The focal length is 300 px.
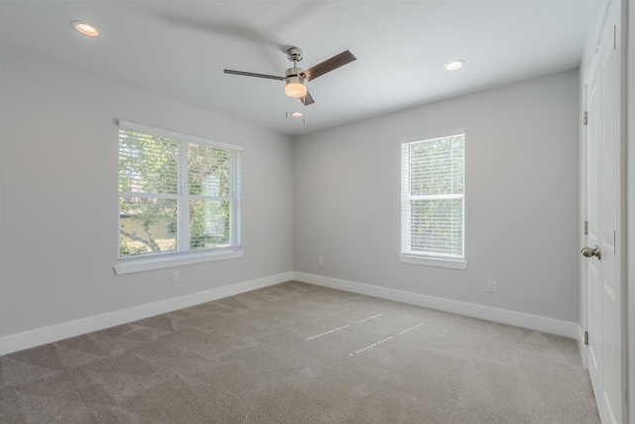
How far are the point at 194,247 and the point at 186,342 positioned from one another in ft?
5.08

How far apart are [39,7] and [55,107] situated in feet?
3.50

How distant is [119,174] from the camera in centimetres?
326

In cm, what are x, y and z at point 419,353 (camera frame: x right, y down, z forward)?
(87, 121, 255)

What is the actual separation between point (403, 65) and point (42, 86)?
335 centimetres

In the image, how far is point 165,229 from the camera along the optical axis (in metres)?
3.74

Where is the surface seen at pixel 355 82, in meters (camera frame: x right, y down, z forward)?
(0.40, -1.37, 3.15)

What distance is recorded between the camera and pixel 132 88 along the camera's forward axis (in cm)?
332

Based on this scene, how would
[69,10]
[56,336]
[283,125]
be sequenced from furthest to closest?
[283,125], [56,336], [69,10]

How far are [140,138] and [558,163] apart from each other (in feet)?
14.8

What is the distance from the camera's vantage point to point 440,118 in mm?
3686

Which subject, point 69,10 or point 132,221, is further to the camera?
point 132,221

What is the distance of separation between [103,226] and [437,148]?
393 cm

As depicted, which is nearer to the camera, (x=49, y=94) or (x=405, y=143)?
(x=49, y=94)

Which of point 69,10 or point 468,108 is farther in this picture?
point 468,108

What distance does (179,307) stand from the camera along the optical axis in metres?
3.72

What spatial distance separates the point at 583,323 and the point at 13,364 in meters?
4.62

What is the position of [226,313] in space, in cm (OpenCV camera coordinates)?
(-108, 122, 355)

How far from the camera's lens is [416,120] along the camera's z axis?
153 inches

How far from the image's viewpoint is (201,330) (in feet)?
9.98

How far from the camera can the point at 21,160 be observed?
8.61ft

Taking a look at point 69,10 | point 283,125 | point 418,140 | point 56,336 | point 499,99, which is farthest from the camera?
point 283,125

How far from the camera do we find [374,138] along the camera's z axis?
4.31m
